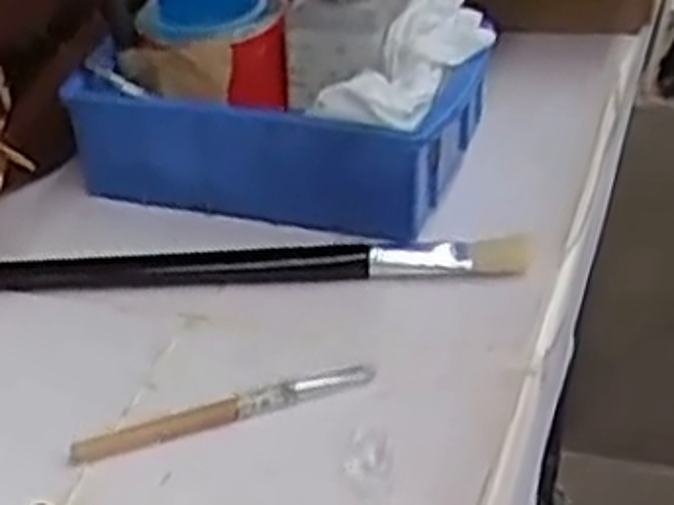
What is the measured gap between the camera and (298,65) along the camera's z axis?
0.71 metres

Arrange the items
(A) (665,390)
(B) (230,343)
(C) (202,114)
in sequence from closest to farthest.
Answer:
(B) (230,343) < (C) (202,114) < (A) (665,390)

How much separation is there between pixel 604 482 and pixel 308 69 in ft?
1.66

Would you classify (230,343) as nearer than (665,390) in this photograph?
Yes

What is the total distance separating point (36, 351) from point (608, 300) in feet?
1.69

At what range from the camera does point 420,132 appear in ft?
2.03

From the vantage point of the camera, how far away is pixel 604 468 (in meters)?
1.06

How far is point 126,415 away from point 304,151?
157 mm

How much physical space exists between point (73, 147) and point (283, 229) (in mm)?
124

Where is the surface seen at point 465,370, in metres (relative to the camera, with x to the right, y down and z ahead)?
(0.054, 0.050, 0.552)

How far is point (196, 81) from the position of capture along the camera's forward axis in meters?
0.68

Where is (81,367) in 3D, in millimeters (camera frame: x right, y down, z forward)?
(-114, 51, 579)

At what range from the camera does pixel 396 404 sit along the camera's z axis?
1.766 feet

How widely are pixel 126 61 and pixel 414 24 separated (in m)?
0.15

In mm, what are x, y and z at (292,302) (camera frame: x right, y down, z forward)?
(-21, 23, 607)

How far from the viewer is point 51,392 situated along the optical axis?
57.0cm

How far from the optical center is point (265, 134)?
2.079 ft

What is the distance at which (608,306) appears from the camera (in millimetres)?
979

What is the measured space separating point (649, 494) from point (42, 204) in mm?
578

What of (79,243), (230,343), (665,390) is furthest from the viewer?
(665,390)

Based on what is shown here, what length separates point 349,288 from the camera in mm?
610

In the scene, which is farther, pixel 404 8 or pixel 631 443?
pixel 631 443

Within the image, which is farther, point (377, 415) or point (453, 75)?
point (453, 75)
